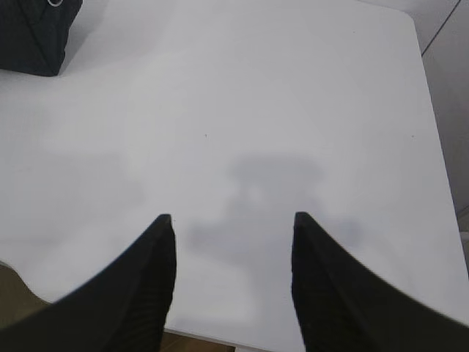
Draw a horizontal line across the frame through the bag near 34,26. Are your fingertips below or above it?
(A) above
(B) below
(B)
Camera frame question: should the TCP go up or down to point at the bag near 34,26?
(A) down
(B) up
(B)
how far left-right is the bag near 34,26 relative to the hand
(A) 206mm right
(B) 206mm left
(B)
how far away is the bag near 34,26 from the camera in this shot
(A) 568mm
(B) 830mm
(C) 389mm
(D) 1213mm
(C)
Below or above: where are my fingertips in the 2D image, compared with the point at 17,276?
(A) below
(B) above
(B)
